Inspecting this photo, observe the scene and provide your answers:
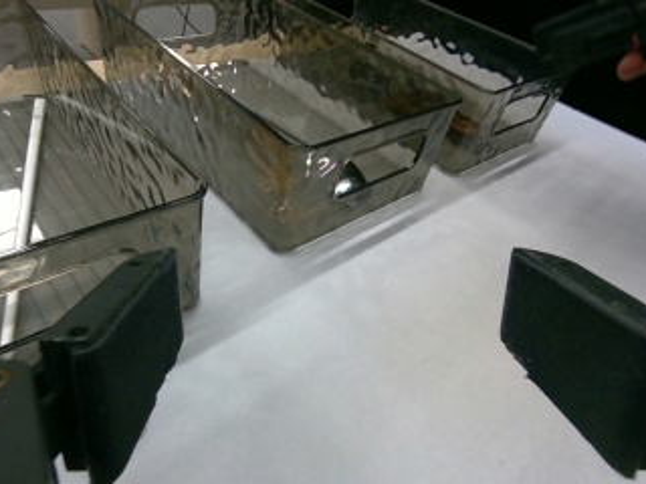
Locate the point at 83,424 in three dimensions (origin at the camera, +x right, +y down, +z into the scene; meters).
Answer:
(-0.035, 0.027, 0.063)

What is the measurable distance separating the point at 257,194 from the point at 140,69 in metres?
0.150

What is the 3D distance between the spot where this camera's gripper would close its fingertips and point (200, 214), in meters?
0.094

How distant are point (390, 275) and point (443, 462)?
112mm

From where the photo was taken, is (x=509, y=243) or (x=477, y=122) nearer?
(x=509, y=243)

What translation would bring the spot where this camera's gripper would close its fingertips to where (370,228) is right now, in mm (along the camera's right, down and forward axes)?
(27, -17, 189)

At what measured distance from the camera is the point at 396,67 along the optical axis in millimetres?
332

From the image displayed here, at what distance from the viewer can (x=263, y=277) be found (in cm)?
25.3

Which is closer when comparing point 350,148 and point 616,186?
point 350,148

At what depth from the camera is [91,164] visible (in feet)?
0.968

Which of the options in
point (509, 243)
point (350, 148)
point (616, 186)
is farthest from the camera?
point (616, 186)

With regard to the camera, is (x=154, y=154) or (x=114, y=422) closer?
(x=114, y=422)

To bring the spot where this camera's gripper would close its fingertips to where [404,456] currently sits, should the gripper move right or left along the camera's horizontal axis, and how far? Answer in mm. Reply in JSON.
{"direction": "right", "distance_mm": 30}

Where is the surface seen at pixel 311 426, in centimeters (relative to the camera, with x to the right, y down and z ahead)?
(-0.5, 8.2, 19.4)

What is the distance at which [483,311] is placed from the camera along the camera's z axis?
0.266 m

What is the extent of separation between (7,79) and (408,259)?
0.331 metres

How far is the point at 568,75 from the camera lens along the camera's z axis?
0.403m

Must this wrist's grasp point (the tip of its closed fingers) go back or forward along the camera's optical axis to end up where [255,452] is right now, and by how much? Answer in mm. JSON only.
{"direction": "forward", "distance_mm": 67}

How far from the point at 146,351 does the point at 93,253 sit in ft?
0.321

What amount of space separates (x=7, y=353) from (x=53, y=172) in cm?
15.9

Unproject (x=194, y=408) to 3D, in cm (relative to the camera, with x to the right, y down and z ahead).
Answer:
(-5.6, 7.3, 19.0)

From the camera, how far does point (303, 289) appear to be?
0.252 metres

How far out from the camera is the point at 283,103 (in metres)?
0.412

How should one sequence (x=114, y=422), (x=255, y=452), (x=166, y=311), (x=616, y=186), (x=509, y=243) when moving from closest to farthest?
(x=114, y=422)
(x=166, y=311)
(x=255, y=452)
(x=509, y=243)
(x=616, y=186)

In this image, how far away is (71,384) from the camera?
0.202 ft

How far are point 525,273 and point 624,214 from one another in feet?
1.197

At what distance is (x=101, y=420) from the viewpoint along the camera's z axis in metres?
0.064
